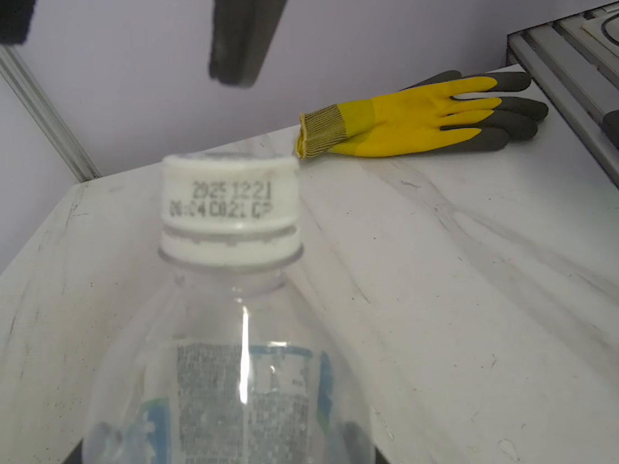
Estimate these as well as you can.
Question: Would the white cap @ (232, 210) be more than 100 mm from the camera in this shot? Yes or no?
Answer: No

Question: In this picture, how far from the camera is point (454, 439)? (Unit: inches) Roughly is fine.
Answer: 9

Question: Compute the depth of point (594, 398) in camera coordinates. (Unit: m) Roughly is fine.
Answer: 0.23

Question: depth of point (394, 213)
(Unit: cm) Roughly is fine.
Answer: 37

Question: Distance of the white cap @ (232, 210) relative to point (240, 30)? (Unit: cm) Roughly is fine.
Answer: 3

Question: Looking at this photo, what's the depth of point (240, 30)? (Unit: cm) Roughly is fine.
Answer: 6

